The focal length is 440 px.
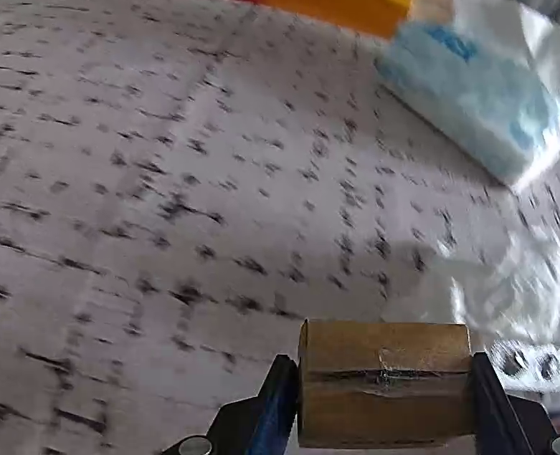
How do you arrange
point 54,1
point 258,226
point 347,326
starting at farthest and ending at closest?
1. point 54,1
2. point 258,226
3. point 347,326

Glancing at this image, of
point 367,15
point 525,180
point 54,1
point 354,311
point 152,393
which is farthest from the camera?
point 367,15

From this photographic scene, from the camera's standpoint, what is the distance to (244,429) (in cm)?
8.3

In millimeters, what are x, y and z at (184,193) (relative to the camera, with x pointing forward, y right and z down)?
(211, -47, -16)

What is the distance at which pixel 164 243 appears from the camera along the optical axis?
0.190m

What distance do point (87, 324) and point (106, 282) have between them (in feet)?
0.066

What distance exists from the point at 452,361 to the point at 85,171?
0.188 m

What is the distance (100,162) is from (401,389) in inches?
7.20

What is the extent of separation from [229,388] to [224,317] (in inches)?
1.17

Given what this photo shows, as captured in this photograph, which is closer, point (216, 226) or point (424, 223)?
point (216, 226)

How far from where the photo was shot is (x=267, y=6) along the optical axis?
15.72 inches

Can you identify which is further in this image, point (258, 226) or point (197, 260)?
point (258, 226)

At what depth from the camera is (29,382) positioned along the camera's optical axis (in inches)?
5.36

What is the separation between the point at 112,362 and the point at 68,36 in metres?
0.266

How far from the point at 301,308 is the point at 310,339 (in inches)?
2.82

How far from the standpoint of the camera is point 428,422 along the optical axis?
98 mm

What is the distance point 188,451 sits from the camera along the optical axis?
7.6cm

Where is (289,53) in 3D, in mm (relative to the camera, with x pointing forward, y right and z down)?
(336, 3, -139)

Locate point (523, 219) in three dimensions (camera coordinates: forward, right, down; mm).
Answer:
(258, 158, -7)

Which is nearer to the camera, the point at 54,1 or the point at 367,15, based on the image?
the point at 54,1

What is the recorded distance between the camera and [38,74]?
0.841ft

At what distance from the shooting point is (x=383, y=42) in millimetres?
400

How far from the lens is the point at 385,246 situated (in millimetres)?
216
